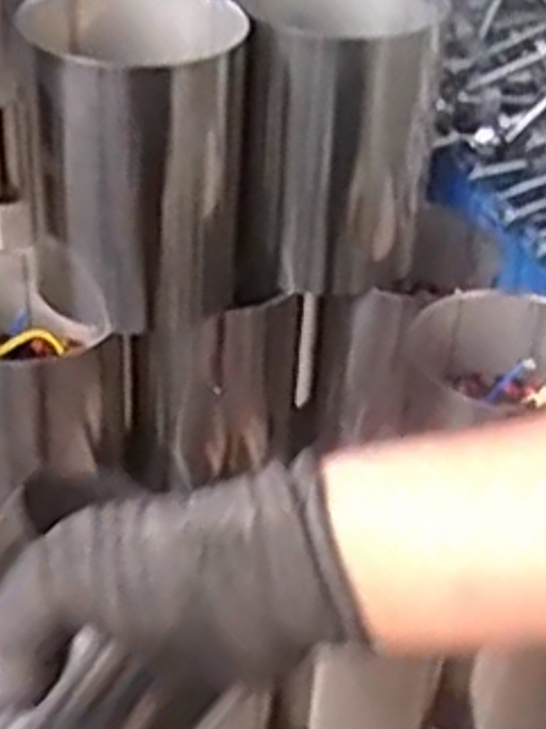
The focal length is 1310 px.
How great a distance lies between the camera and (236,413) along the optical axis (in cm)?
87.2

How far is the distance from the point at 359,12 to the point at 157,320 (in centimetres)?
22.1

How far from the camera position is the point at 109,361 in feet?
2.594

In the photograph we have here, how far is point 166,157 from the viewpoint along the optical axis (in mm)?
719

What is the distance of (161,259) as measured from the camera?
759 mm

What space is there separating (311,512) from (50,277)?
1.307 feet

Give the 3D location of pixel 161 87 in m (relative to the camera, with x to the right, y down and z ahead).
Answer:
(-0.057, -0.142, 0.687)

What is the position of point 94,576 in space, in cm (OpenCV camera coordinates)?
(-5.9, 7.0, 42.6)

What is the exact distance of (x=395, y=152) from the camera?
77.6cm

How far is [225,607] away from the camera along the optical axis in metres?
0.431

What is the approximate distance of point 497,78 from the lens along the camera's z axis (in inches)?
63.59

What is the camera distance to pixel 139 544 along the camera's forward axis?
16.90 inches

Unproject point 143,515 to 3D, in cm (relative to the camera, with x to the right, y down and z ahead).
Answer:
(-4.4, 5.2, 44.2)

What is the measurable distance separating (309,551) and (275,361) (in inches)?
16.81

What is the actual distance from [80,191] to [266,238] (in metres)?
0.130

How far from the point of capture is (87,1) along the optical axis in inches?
29.74
